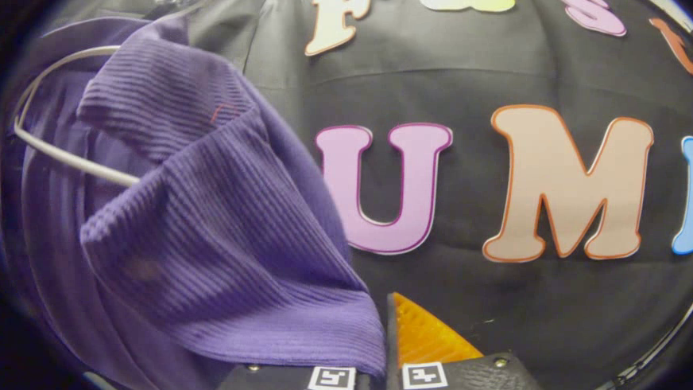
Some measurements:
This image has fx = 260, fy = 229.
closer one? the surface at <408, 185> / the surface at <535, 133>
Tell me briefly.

Closer: the surface at <535, 133>

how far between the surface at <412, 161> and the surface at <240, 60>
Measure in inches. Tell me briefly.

My estimate is 26.8 in.

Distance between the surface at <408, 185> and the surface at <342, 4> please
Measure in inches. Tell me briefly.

Somewhere around 26.9 in.

